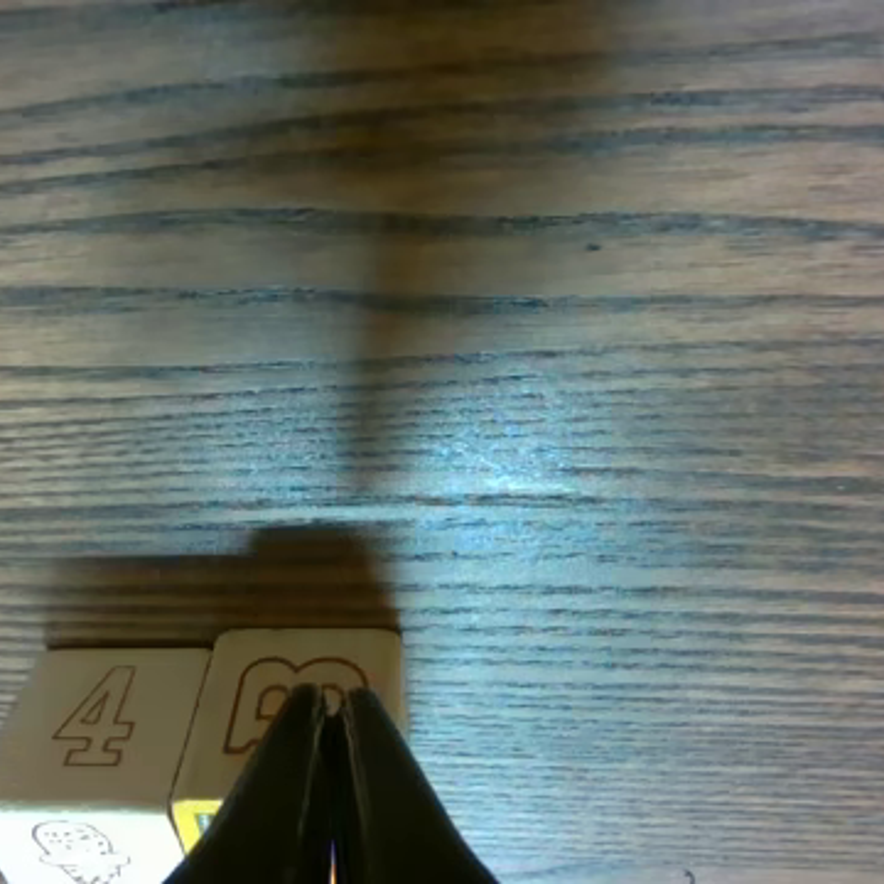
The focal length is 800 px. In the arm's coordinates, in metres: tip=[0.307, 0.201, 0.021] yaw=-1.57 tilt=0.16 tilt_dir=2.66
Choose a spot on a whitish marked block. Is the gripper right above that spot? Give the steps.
Whitish marked block: pixel (67, 809)
Going straight down, the gripper lands at: (344, 570)
Gap right in the image ~ -0.035 m
Gap up in the image ~ -0.020 m
Image right, in the arm's axes = (cos(yaw), sin(yaw)) = (cos(-1.57), sin(-1.57)) = (0.001, -1.000)
Image up, in the arm's axes = (-sin(yaw), cos(yaw)) = (1.000, 0.001)
Move = gap right * image right + gap up * image up = -0.035 * (0.001, -1.000) + (-0.020) * (1.000, 0.001) = (-0.020, 0.035) m
New position = tip + move = (0.307, 0.201) + (-0.020, 0.035) = (0.287, 0.236) m
Length of the move = sqrt((-0.020)**2 + 0.035**2) = 0.040 m
Lined up (within 0.02 m)? 0.040 >= 0.02, so no
